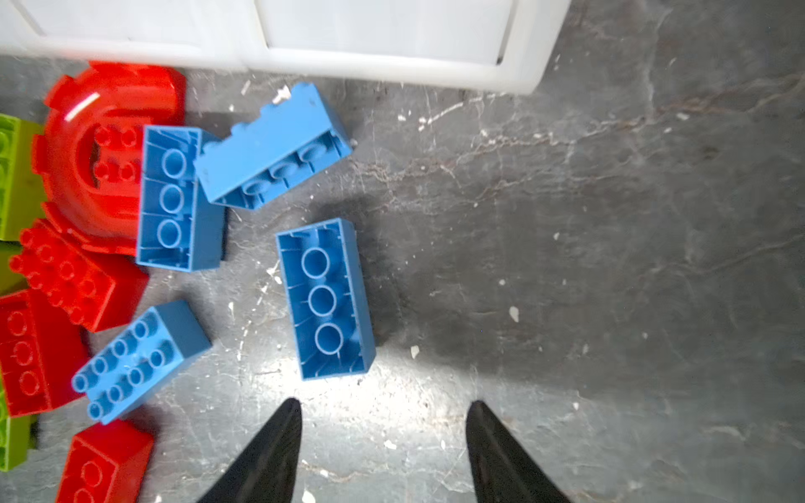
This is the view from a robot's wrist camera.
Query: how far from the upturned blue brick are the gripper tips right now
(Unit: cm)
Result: 5.3 cm
